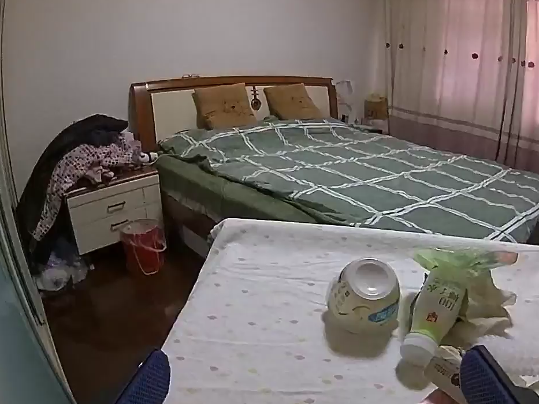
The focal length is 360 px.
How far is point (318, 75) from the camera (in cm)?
302.5
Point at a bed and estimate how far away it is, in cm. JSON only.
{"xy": [342, 163], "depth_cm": 192.2}
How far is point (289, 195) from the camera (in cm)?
137.4
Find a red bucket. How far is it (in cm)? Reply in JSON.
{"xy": [142, 244], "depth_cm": 178.6}
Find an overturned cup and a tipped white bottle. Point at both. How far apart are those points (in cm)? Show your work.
Overturned cup: pixel (363, 297), depth ≈ 38.1 cm
Tipped white bottle: pixel (431, 316), depth ≈ 36.5 cm
Difference in the image plane ≈ 7.6 cm
Depth difference = 38.1 − 36.5 = 1.6 cm
Straight-line distance = √(difference in the image plane² + depth difference²) = √(7.6² + 1.6²) = 7.8 cm
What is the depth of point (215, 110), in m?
2.252
